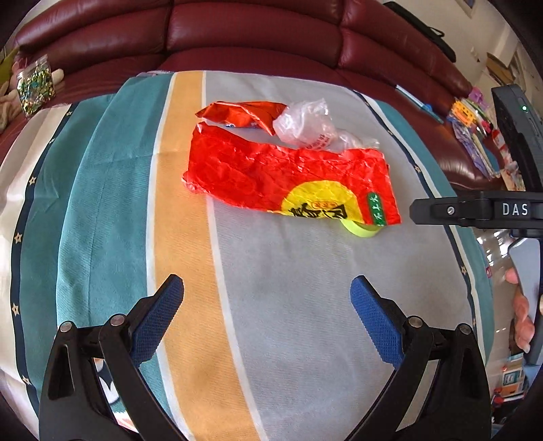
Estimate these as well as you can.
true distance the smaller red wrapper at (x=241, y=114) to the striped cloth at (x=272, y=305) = 185 mm
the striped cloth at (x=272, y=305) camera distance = 140 mm
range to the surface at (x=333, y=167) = 191 mm
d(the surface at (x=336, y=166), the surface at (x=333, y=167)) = 4 mm
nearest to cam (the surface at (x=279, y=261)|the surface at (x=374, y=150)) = The surface at (x=279, y=261)
